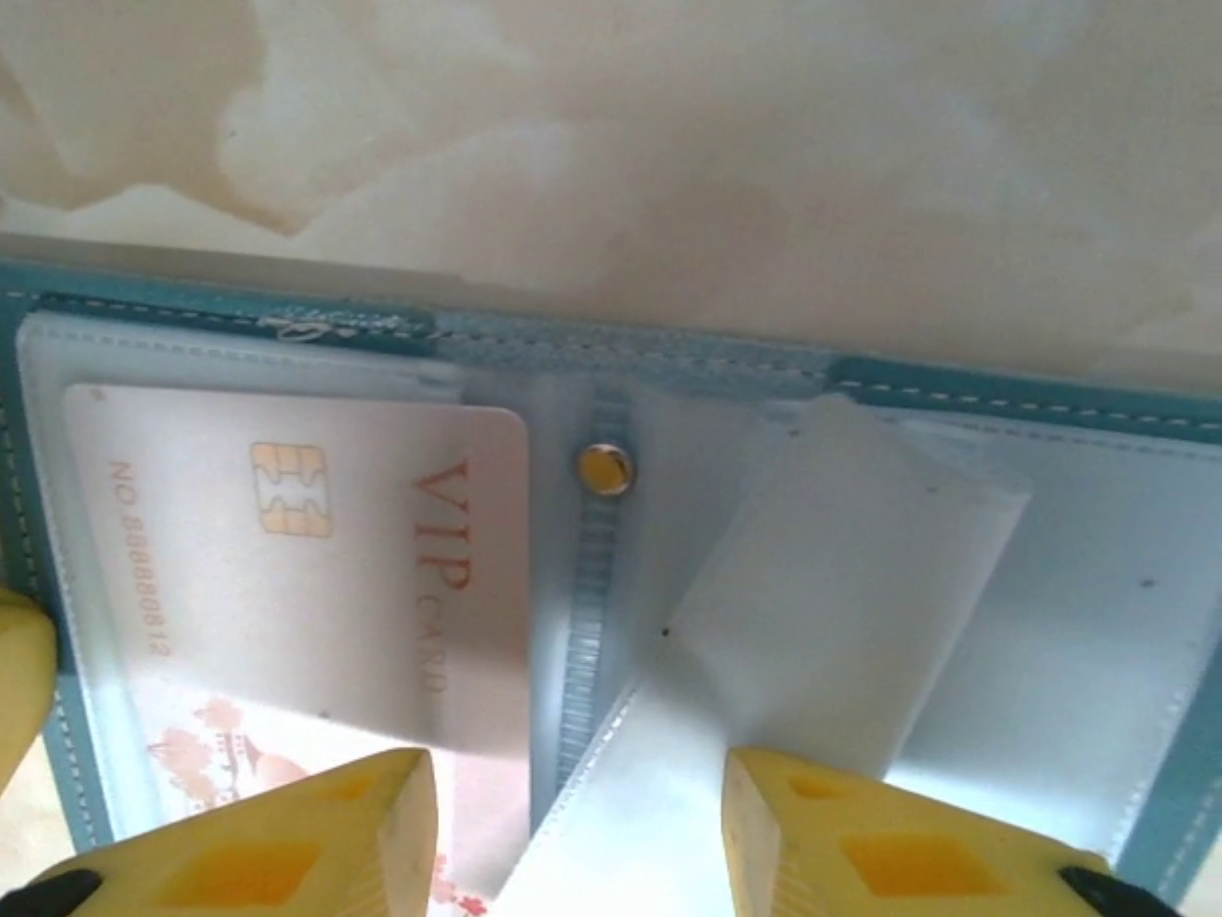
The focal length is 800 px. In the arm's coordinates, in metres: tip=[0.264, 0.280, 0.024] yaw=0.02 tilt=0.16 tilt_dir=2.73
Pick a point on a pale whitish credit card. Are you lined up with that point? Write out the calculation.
Pale whitish credit card: at (314, 558)
Where the gripper would land: (584, 767)
Gap right in the image ~ -0.034 m
Gap up in the image ~ 0.025 m
Image right, in the arm's axes = (cos(yaw), sin(yaw)) = (cos(0.02), sin(0.02)) = (1.000, 0.020)
Image up, in the arm's axes = (-sin(yaw), cos(yaw)) = (-0.020, 1.000)
Move = gap right * image right + gap up * image up = -0.034 * (1.000, 0.020) + 0.025 * (-0.020, 1.000) = (-0.035, 0.024) m
New position = tip + move = (0.264, 0.280) + (-0.035, 0.024) = (0.229, 0.304) m
Length of the move = sqrt((-0.035)**2 + 0.024**2) = 0.042 m
Lined up (within 0.02 m)? 0.042 >= 0.02, so no
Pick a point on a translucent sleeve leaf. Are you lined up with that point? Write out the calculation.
Translucent sleeve leaf: at (837, 578)
Where the gripper would land: (584, 767)
Gap right in the image ~ 0.027 m
Gap up in the image ~ 0.027 m
Image right, in the arm's axes = (cos(yaw), sin(yaw)) = (cos(0.02), sin(0.02)) = (1.000, 0.020)
Image up, in the arm's axes = (-sin(yaw), cos(yaw)) = (-0.020, 1.000)
Move = gap right * image right + gap up * image up = 0.027 * (1.000, 0.020) + 0.027 * (-0.020, 1.000) = (0.026, 0.028) m
New position = tip + move = (0.264, 0.280) + (0.026, 0.028) = (0.290, 0.308) m
Length of the move = sqrt(0.026**2 + 0.028**2) = 0.038 m
Lined up (within 0.02 m)? 0.038 >= 0.02, so no
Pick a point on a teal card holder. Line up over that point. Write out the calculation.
Teal card holder: at (596, 338)
Where the gripper would land: (584, 767)
Gap right in the image ~ 0.000 m
Gap up in the image ~ 0.051 m
Image right, in the arm's axes = (cos(yaw), sin(yaw)) = (cos(0.02), sin(0.02)) = (1.000, 0.020)
Image up, in the arm's axes = (-sin(yaw), cos(yaw)) = (-0.020, 1.000)
Move = gap right * image right + gap up * image up = 0.000 * (1.000, 0.020) + 0.051 * (-0.020, 1.000) = (-0.001, 0.051) m
New position = tip + move = (0.264, 0.280) + (-0.001, 0.051) = (0.263, 0.331) m
Length of the move = sqrt((-0.001)**2 + 0.051**2) = 0.051 m
Already lined up (within 0.02 m)? 0.051 >= 0.02, so no
